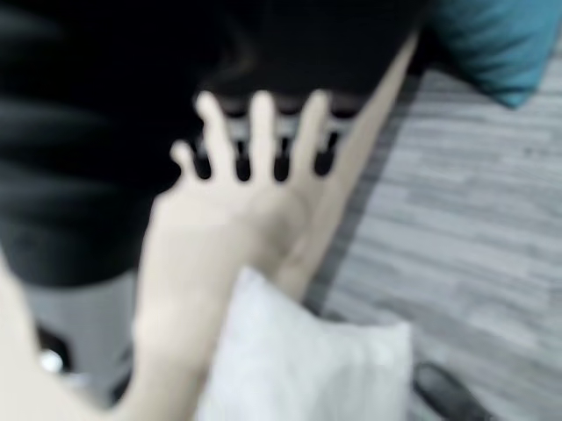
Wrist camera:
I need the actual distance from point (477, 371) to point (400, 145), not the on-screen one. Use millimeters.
The distance is about 531 mm.
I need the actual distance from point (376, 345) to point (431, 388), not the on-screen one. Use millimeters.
The distance is about 145 mm.
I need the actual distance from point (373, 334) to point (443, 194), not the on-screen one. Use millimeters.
The distance is about 381 mm.
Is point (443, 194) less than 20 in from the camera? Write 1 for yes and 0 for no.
0
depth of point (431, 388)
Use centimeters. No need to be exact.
That's 49 cm.
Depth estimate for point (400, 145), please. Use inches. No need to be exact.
29 in from the camera.
